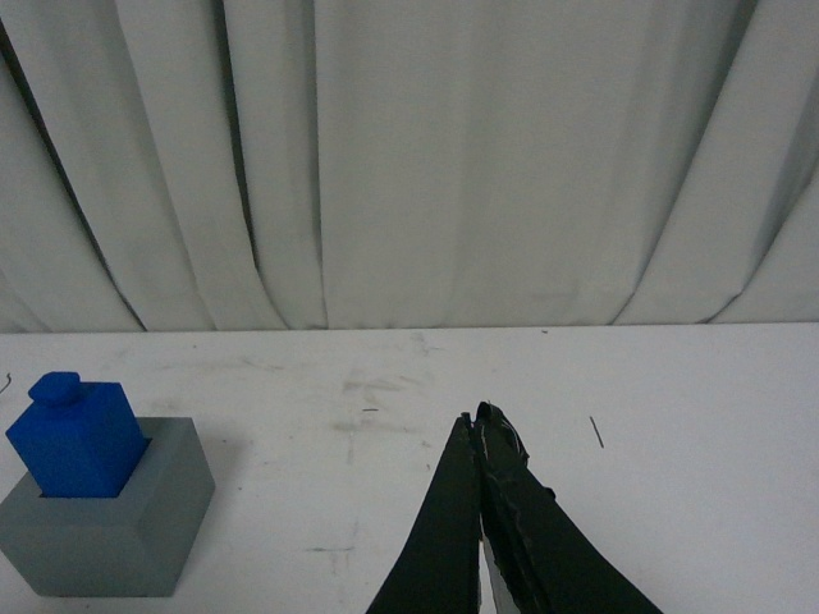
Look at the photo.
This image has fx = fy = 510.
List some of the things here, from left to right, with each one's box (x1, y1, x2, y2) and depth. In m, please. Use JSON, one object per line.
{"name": "white curtain", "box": [0, 0, 819, 331], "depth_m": 0.448}
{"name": "gray block", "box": [0, 418, 215, 597], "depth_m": 0.302}
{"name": "blue block", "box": [6, 372, 147, 498], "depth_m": 0.284}

